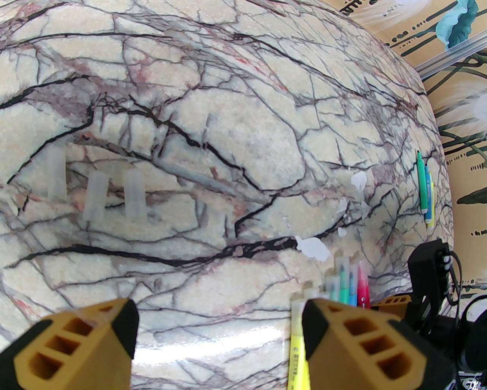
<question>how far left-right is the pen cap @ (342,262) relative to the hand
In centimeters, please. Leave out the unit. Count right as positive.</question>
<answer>+14.4</answer>
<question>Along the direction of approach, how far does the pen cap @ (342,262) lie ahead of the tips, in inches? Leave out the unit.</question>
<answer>4.6</answer>
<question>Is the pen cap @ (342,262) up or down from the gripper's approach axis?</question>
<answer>down</answer>
